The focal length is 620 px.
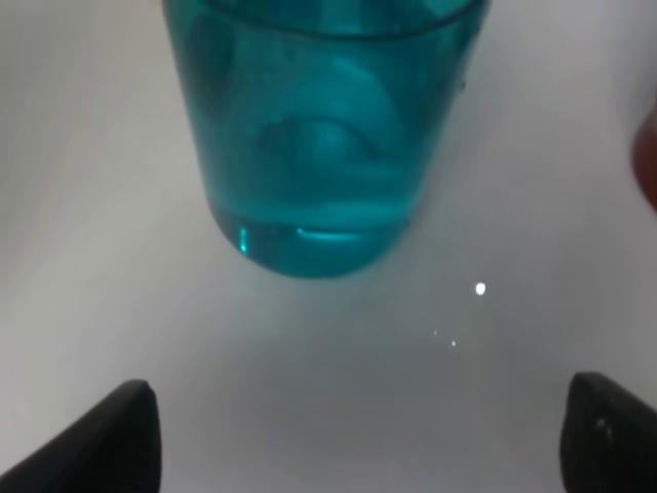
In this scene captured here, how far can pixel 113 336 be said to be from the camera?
0.164m

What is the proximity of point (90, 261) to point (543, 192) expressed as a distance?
143 mm

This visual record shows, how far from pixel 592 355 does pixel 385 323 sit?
0.196 ft

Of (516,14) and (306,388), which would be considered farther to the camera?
(516,14)

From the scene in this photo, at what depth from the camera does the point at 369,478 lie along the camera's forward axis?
153 mm

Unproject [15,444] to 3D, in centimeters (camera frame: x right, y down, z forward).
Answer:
(-7.4, 4.7, 14.9)

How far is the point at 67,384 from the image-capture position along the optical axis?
0.515 ft

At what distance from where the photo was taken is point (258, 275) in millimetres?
179

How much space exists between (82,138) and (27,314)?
0.200 feet

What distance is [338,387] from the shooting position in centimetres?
16.4

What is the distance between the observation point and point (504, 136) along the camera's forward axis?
21.9 centimetres

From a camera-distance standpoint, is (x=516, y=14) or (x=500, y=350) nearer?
(x=500, y=350)

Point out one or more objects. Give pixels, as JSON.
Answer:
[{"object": "teal cup", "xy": [323, 134]}]

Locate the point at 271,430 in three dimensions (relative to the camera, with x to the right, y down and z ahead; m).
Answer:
(-0.014, 0.047, 0.156)

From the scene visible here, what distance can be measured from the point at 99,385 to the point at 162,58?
0.119 metres

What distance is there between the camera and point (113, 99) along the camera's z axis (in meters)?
0.207

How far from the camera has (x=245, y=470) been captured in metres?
0.151

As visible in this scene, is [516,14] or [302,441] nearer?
[302,441]
